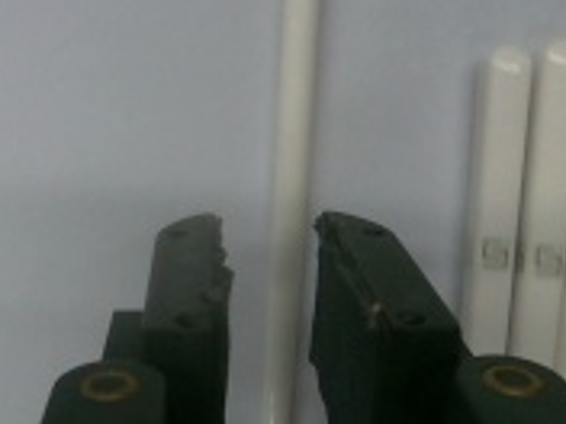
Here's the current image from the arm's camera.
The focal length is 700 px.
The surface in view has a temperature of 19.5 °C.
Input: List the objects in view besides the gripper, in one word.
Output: Chopsticks
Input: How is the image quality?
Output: Dim and slightly blurry
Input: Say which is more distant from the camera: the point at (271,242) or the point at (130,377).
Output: point at (271,242)
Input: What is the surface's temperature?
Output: 19.5 °C
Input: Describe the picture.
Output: Two dark gripper fingers are open around a thin white stick on a pale grey surface, with two more white sticks bearing small square marks at the right.
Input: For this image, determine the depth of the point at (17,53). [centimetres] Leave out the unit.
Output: 12.4
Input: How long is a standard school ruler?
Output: About 30 cm
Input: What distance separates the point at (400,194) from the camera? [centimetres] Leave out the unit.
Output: 12.6
